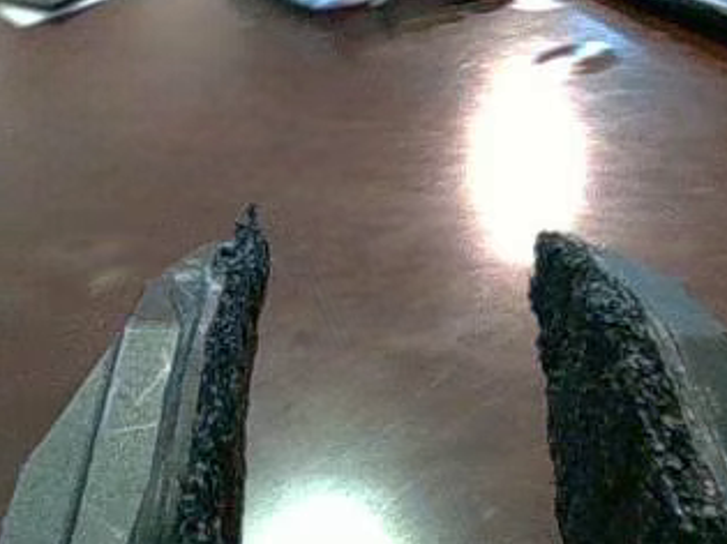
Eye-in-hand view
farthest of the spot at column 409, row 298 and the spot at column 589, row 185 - the spot at column 589, row 185
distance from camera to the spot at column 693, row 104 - 40.3 centimeters
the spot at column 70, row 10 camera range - 53.8 centimeters
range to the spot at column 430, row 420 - 25.8 centimeters
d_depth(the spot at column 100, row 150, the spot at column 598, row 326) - 29.6 centimeters
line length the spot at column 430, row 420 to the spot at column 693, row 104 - 22.0 centimeters
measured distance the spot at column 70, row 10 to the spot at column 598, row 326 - 51.1 centimeters
